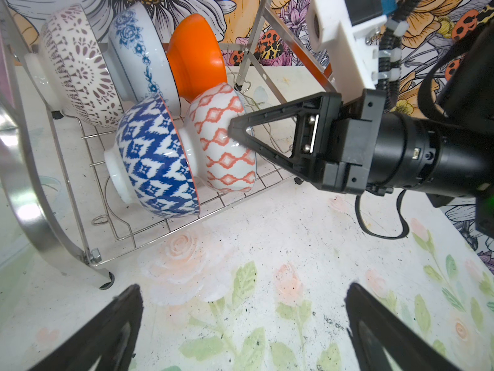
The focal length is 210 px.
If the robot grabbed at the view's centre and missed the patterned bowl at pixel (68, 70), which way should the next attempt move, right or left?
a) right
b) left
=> b
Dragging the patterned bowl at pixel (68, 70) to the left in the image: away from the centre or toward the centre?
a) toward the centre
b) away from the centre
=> b
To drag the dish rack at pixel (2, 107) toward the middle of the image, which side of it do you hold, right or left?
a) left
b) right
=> b
